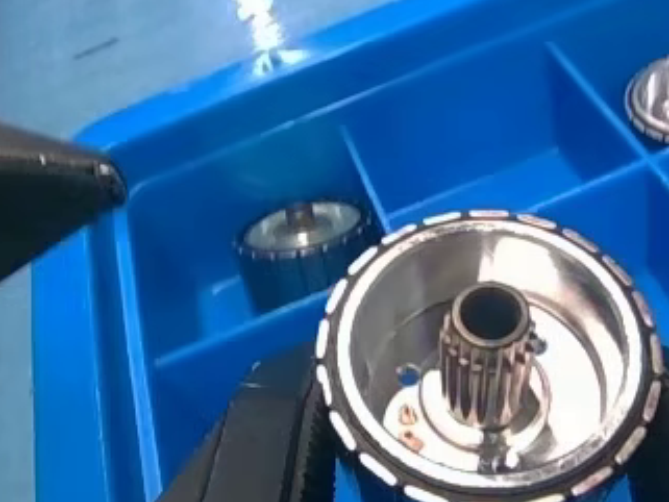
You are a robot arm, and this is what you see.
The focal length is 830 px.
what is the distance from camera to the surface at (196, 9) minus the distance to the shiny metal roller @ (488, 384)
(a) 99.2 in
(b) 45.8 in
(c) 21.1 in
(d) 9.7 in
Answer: d
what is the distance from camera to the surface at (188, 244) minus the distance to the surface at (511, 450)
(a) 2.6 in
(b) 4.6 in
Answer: b
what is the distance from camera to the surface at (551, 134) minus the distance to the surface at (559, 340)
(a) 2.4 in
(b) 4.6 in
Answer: b
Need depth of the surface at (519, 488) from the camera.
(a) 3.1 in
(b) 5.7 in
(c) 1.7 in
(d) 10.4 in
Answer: a
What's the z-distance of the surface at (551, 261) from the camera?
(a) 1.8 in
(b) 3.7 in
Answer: b
